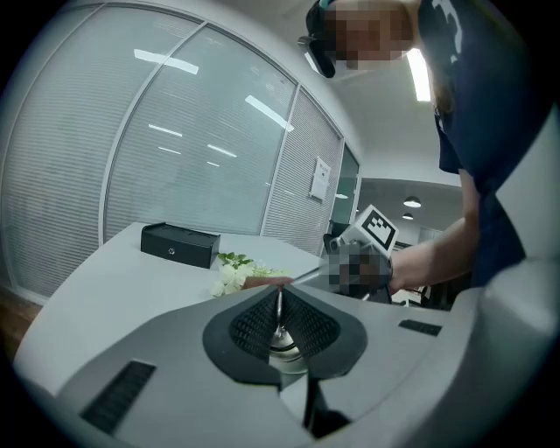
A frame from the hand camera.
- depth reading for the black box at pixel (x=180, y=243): 338 millimetres.
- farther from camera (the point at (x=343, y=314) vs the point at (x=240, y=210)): The point at (x=240, y=210).
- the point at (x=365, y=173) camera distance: 2319 millimetres.
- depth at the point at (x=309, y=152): 1316 millimetres.
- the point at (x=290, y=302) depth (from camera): 91 millimetres.
